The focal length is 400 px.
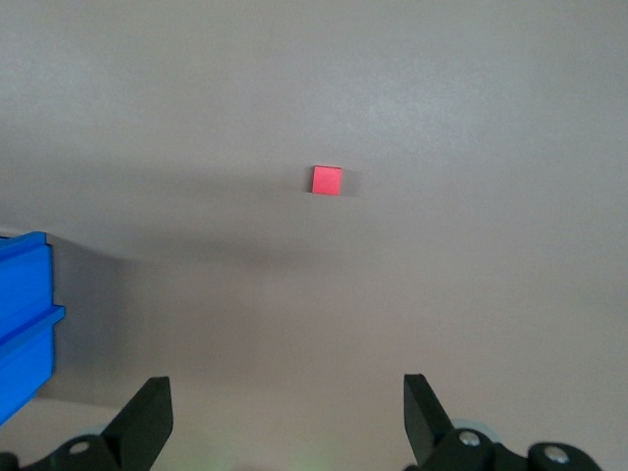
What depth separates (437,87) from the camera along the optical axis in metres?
0.520

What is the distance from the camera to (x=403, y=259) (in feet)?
1.897

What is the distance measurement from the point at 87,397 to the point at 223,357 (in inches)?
9.98

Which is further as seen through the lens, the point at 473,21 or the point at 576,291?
the point at 576,291

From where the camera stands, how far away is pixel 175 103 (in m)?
0.541

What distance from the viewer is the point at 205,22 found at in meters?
0.515

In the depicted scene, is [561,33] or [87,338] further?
[87,338]

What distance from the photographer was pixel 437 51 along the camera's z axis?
511mm

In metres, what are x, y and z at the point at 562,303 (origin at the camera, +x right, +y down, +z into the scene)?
(0.370, 0.101, 0.582)

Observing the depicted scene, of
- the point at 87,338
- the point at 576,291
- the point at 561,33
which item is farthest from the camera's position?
the point at 87,338

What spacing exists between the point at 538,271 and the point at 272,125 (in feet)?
1.433

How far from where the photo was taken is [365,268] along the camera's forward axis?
584mm

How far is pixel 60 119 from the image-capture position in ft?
1.816

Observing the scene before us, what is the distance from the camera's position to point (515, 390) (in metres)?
0.619

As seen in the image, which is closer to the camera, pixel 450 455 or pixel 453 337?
pixel 450 455

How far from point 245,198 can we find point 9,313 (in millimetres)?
346

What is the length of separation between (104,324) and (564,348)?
2.364 ft

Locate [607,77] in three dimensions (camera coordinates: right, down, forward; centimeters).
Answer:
(38.0, -20.4, 50.8)

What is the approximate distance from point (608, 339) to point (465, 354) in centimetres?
21.4

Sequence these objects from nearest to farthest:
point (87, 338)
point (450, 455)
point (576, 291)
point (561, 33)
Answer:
1. point (450, 455)
2. point (561, 33)
3. point (576, 291)
4. point (87, 338)

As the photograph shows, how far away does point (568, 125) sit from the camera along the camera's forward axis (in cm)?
52.4

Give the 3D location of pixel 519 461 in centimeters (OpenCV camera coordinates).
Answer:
(5.4, 5.9, 10.2)

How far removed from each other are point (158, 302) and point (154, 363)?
109 mm
